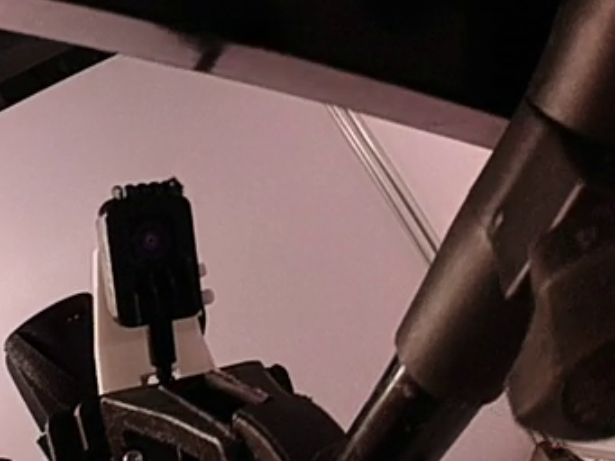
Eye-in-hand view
Need the closer of the spot at pixel <302, 265> and the spot at pixel <550, 65> to the camera.
Between the spot at pixel <302, 265> and the spot at pixel <550, 65>, the one more in the foreground is the spot at pixel <550, 65>.
Looking at this photo, is the spot at pixel <42, 202> farther from the camera than the spot at pixel <20, 359>?
yes
Depth estimate for the spot at pixel <590, 72>, please.
From the viewpoint of this photo, the spot at pixel <590, 72> is 7.0 cm away.
How far is the spot at pixel <237, 9> from me, looking through this camera?
The spot at pixel <237, 9> is at a depth of 8.2 cm.
